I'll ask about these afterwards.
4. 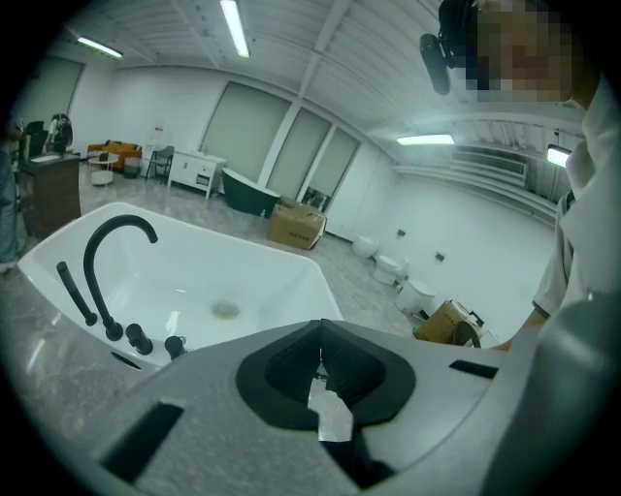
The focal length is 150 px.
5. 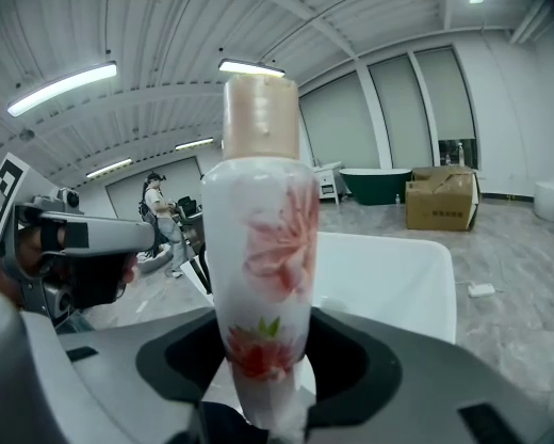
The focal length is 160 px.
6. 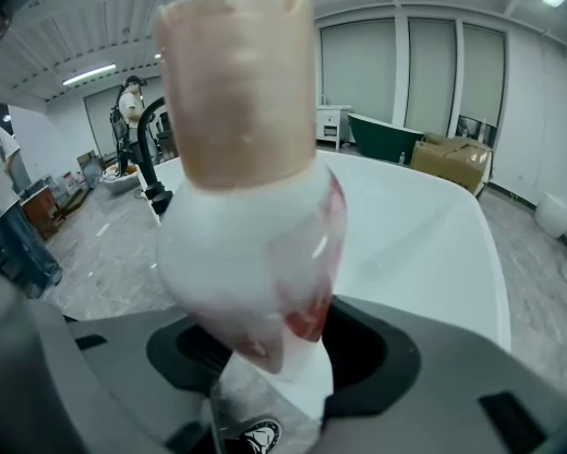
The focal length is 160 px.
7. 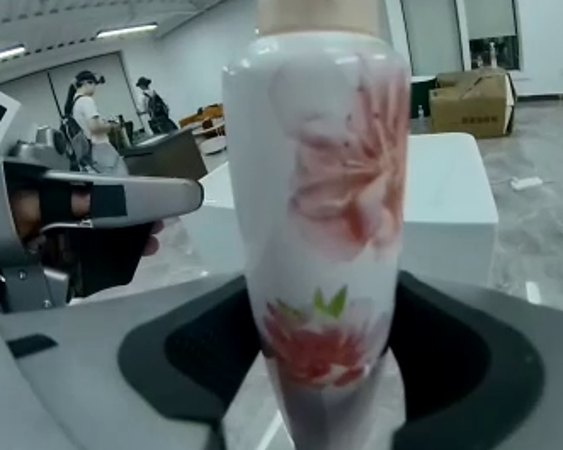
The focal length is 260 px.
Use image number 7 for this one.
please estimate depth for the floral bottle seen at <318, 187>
0.06 m
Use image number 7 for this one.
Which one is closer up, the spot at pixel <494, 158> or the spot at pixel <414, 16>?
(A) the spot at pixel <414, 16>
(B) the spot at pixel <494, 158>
(B) the spot at pixel <494, 158>
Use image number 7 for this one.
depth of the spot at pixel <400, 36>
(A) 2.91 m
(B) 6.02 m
(A) 2.91 m
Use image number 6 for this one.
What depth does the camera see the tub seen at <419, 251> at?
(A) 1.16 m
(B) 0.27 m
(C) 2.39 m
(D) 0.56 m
(D) 0.56 m
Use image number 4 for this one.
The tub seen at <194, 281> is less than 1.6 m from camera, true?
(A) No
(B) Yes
(B) Yes
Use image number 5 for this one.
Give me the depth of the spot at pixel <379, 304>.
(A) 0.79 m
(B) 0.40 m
(A) 0.79 m
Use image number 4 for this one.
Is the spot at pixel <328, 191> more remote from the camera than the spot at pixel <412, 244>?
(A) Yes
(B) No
(A) Yes
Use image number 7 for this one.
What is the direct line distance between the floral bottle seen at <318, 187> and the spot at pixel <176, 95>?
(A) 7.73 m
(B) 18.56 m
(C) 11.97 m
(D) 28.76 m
(A) 7.73 m
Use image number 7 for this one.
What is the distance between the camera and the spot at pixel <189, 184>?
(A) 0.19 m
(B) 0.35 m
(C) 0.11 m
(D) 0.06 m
(A) 0.19 m
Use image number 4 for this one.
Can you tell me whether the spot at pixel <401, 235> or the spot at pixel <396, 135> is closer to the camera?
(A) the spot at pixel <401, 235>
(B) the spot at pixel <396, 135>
(B) the spot at pixel <396, 135>
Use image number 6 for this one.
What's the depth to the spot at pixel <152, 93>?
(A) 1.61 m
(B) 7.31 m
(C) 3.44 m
(C) 3.44 m
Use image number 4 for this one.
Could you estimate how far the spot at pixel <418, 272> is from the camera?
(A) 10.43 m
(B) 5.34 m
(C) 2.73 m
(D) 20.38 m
(C) 2.73 m
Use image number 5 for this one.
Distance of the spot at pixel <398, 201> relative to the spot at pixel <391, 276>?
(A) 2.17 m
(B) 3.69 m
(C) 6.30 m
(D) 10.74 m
(A) 2.17 m
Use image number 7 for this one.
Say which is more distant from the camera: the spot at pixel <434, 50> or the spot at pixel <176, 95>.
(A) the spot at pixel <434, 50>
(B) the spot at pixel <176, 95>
(B) the spot at pixel <176, 95>
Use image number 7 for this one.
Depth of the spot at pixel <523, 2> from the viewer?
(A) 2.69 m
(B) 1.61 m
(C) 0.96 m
(B) 1.61 m
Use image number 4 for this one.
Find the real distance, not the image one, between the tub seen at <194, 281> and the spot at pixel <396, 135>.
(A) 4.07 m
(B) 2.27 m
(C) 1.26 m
(A) 4.07 m
